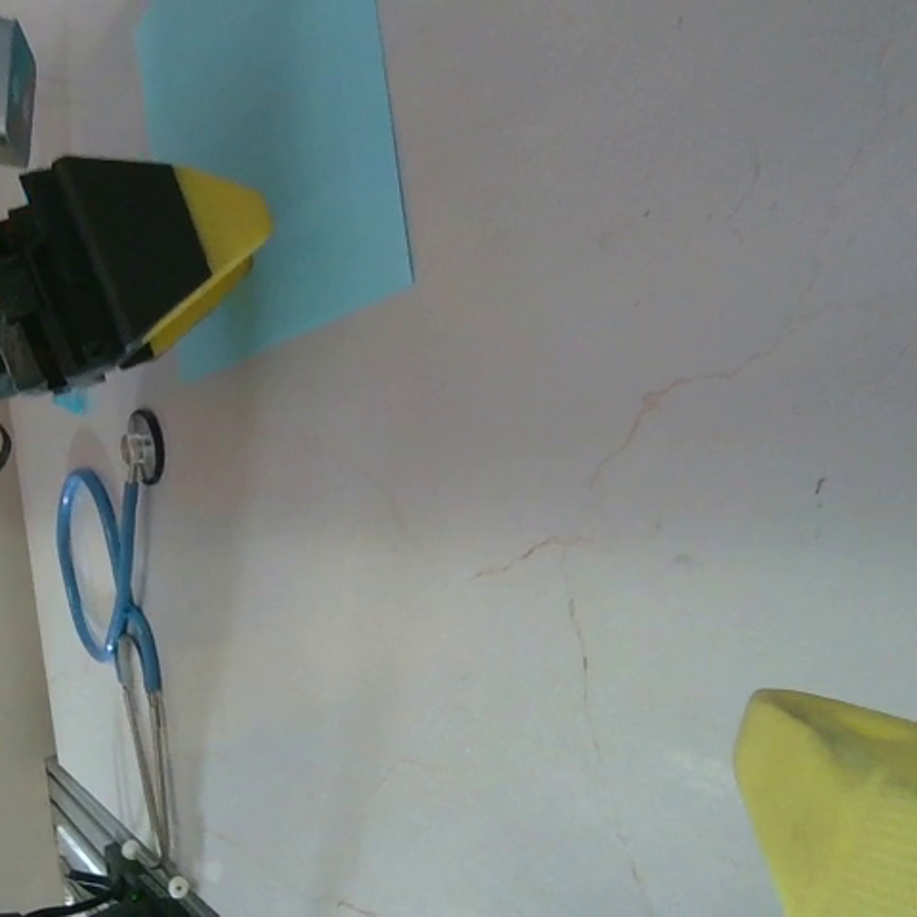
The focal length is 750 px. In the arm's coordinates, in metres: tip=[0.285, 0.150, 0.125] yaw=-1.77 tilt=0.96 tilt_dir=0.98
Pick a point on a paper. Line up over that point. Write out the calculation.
Paper: at (266, 90)
Spot straight below the gripper: (787, 566)
Gap right in the image ≈ -0.215 m
Gap up in the image ≈ 0.151 m
Image right, in the arm's axes = (cos(yaw), sin(yaw)) = (cos(-1.77), sin(-1.77)) = (-0.198, -0.980)
Image up, in the arm's axes = (-sin(yaw), cos(yaw)) = (0.980, -0.198)
Move = gap right · image right + gap up · image up = -0.215 · (-0.198, -0.980) + 0.151 · (0.980, -0.198) = (0.191, 0.181) m
Goal = tip + move = (0.285, 0.150) + (0.191, 0.181) = (0.476, 0.331) m
Length of the move = √(0.191² + 0.181²) = 0.263 m
Lined up already (within 0.02 m)? 0.263 ≥ 0.02, so no
